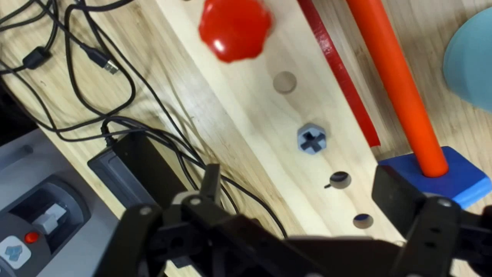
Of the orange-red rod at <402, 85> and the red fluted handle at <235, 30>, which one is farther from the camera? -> the orange-red rod
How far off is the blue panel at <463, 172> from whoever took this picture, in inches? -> ~9.0 in
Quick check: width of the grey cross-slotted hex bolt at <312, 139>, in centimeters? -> ~1.7 cm
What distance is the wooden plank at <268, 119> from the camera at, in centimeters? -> ~18.2 cm
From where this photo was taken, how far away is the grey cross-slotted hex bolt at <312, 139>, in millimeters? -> ~177 mm
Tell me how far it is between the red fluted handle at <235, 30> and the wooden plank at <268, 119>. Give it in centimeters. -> ~9.8 cm
